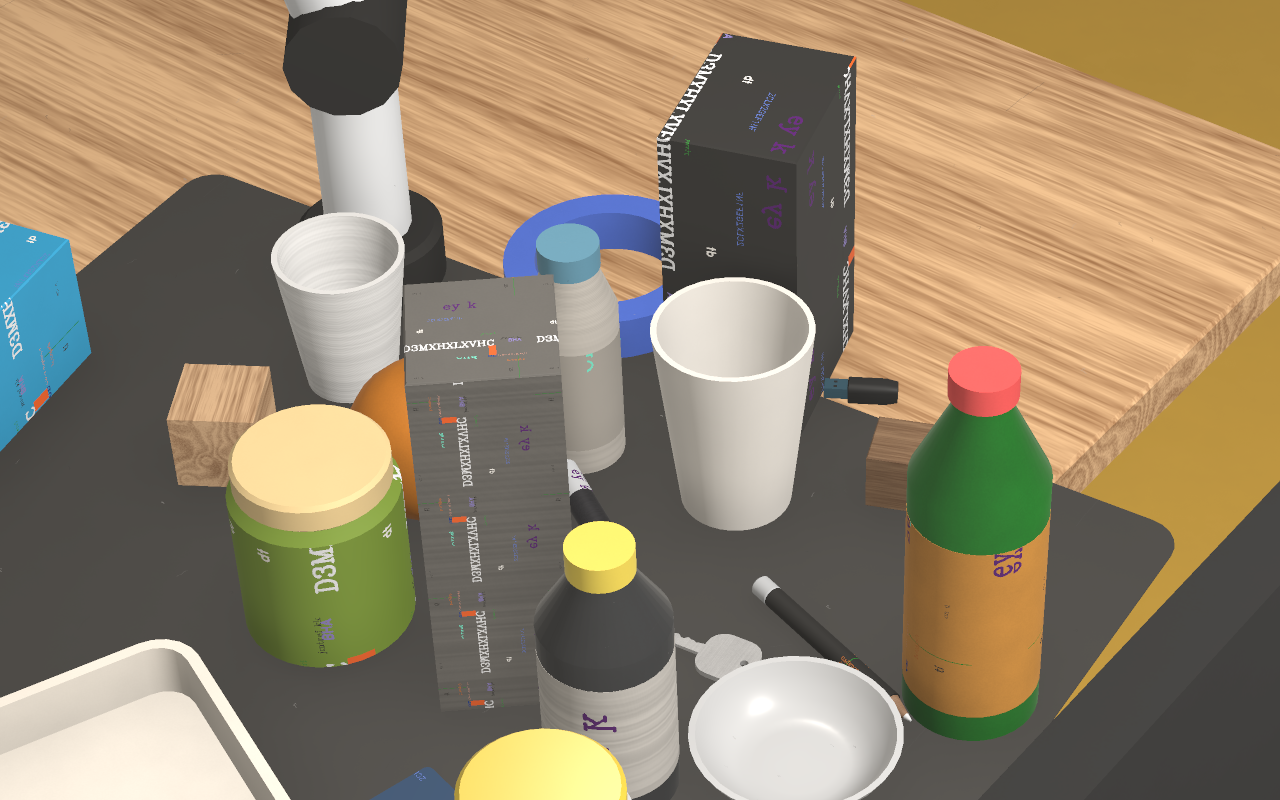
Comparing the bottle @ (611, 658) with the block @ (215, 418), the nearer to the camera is the bottle.
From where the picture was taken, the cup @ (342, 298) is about 5.0 ft away.
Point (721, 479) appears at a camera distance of 4.8 ft.
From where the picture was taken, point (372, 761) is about 4.5 ft away.
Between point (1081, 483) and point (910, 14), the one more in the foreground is point (1081, 483).
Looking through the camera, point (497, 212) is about 5.5 ft away.
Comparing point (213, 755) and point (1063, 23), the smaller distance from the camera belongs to point (213, 755).
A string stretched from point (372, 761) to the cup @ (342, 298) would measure 0.8 ft.
